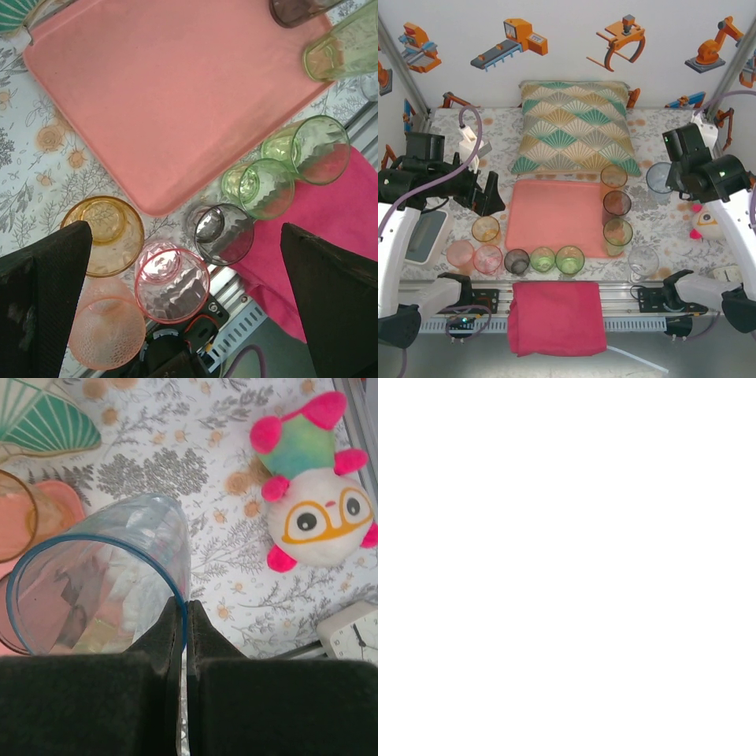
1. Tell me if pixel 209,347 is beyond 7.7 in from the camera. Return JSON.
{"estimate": true}
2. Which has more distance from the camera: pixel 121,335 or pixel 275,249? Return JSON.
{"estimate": "pixel 275,249"}
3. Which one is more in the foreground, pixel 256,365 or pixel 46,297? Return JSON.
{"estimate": "pixel 46,297"}
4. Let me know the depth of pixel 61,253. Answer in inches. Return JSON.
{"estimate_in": 4}
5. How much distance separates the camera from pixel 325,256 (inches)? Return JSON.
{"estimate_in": 4}
